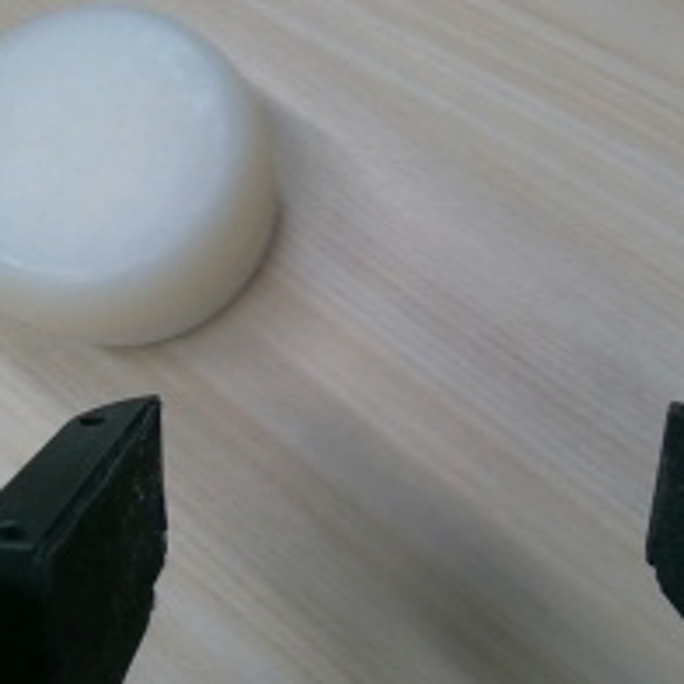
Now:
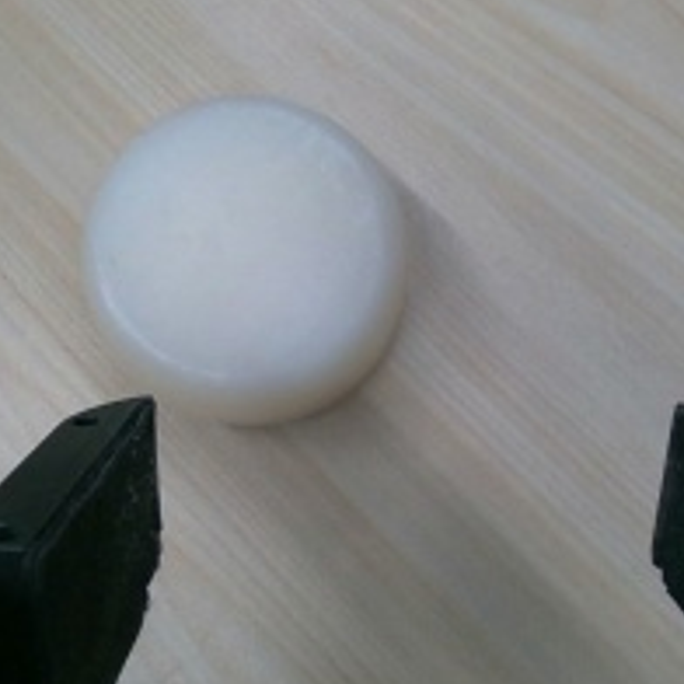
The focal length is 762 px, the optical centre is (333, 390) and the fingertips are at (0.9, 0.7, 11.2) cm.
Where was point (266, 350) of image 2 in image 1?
[116, 241]
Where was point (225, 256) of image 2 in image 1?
[67, 154]
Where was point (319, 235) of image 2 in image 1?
[161, 123]
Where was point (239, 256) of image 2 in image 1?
[81, 153]
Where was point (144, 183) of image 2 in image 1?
out of view
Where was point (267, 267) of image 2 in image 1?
[110, 160]
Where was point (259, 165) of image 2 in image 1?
[96, 65]
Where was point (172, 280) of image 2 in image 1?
[17, 185]
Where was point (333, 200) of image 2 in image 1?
[173, 88]
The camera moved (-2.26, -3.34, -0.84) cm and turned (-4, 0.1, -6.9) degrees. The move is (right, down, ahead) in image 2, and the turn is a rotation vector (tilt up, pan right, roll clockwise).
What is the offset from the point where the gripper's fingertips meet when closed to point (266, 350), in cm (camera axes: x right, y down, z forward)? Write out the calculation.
Same point in image 1: (116, 241)
Lens distortion: small
With the camera's turn undone = (116, 241) rotated by (4, -0.1, 6.9) degrees = (134, 159)
Disparity in y = 159 - 350 = -191 px
Pixels from centre = 159 - 390 = -231 px
Depth = (focal length × move down - pixels from centre × move ahead) / disparity = (762 × (-3.34) - (-231) × (-0.84)) / (-191) = (-2545.08 - 194.04) / (-191) = -2739.12 / (-191) = 14.3 cm
Right of the camera = (x - centre x) × depth / focal length = (266 - 333) × 14.3 / 762 = -1.3 cm
Down from the camera = (y - centre y) × depth / focal length = (350 - 390) × 14.3 / 762 = -0.8 cm
From the fingertips = (right, down, depth) - fingertips = (-1.3, -0.8, 14.3) - (0.9, 0.7, 11.2) = (-2.2, -1.5, 3.1) cm
If I closed now, would that point be between the fingertips? no
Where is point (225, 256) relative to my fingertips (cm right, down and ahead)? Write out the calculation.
Same point in image 1: (67, 154)
Lens distortion: small
With the camera's turn undone = (67, 154) rotated by (4, -0.1, 6.9) degrees = (93, 63)
Disparity in y = 63 - 256 = -193 px
Pixels from centre = 63 - 390 = -327 px
Depth = (focal length × move down - pixels from centre × move ahead) / disparity = (762 × (-3.34) - (-327) × (-0.84)) / (-193) = (-2545.08 - 274.68) / (-193) = -2819.76 / (-193) = 14.6 cm
Right of the camera = (x - centre x) × depth / focal length = (225 - 333) × 14.6 / 762 = -2.1 cm
Down from the camera = (y - centre y) × depth / focal length = (256 - 390) × 14.6 / 762 = -2.6 cm
From the fingertips = (right, down, depth) - fingertips = (-2.1, -2.6, 14.6) - (0.9, 0.7, 11.2) = (-3.0, -3.3, 3.4) cm
If I closed now, would that point be between the fingertips? no
